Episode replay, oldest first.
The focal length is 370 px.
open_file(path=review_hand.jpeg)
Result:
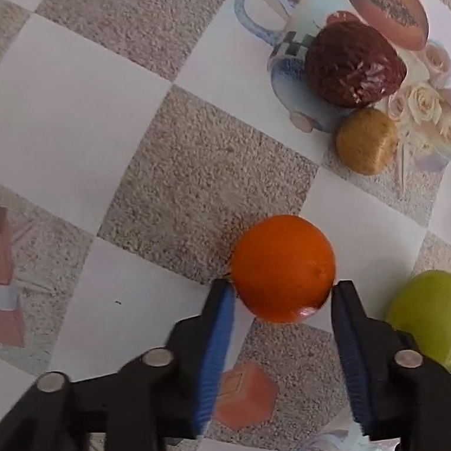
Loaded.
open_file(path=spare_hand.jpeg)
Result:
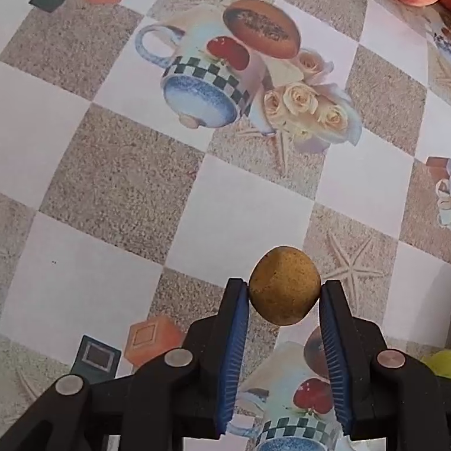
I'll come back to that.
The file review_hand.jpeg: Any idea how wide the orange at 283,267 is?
3.5 cm.
